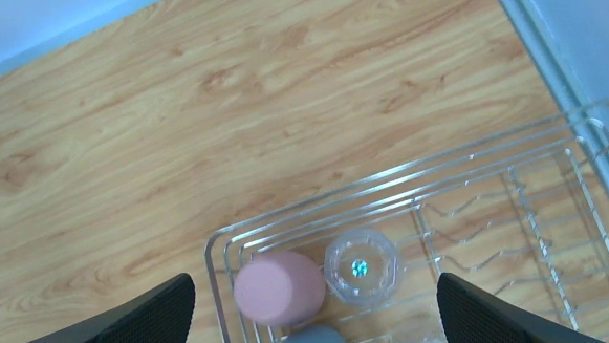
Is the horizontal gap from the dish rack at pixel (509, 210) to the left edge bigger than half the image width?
yes
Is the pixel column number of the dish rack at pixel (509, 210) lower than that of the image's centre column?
no
